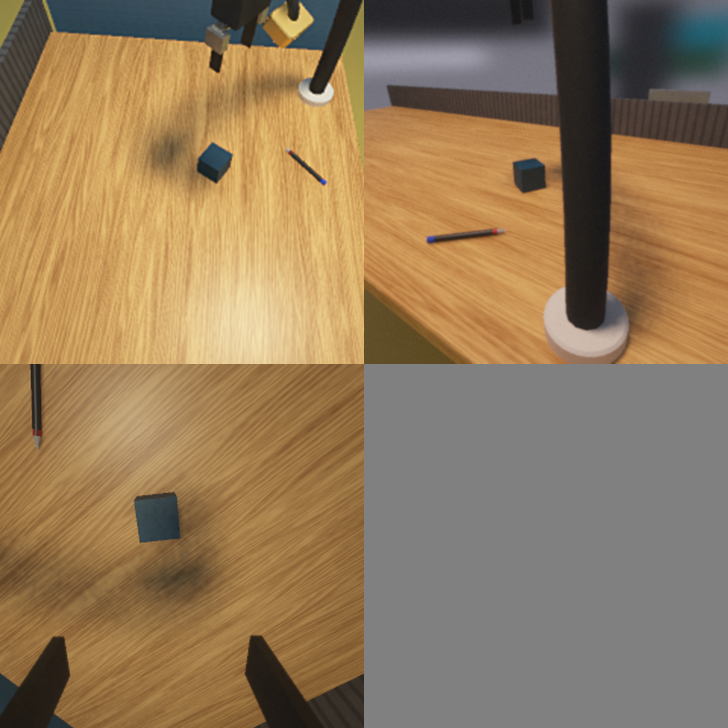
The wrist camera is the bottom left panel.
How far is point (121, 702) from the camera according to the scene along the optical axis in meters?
0.511

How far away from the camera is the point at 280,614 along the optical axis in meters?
0.484

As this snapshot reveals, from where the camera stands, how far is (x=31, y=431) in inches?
14.47

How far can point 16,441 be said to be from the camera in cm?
36.8

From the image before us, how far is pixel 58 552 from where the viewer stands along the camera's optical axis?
0.414 metres

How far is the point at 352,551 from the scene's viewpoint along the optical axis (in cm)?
46.1

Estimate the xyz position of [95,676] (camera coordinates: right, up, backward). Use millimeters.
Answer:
(-175, -264, -486)

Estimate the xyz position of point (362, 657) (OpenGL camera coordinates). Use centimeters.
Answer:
(35.3, -22.6, -52.8)

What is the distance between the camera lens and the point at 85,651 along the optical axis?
0.469 meters

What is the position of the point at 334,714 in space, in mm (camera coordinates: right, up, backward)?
(298, -333, -501)

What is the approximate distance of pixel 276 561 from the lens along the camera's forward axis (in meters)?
0.453

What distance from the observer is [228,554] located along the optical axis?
0.443 m
